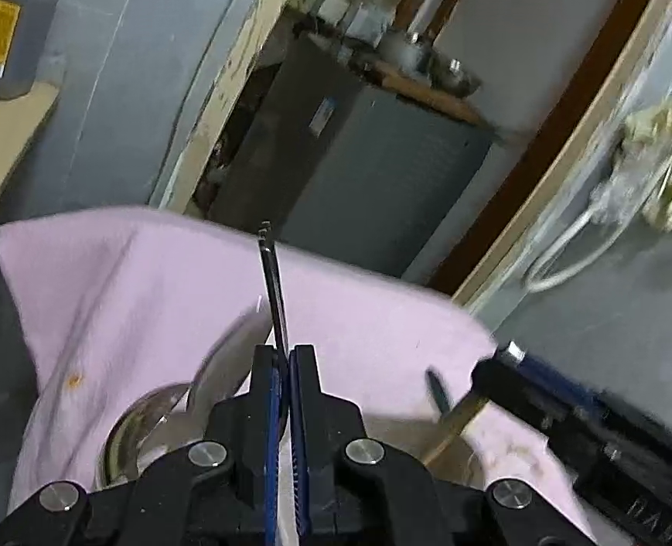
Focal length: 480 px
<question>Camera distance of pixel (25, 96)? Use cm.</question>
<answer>47.7 centimetres.</answer>
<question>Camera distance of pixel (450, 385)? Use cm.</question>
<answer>50.8 centimetres.</answer>
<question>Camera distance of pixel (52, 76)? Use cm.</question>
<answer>52.5 centimetres.</answer>
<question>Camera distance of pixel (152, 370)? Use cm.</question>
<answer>30.0 centimetres.</answer>
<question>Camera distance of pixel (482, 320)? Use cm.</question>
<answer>115.0 centimetres.</answer>
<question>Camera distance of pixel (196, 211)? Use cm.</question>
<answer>182.6 centimetres.</answer>
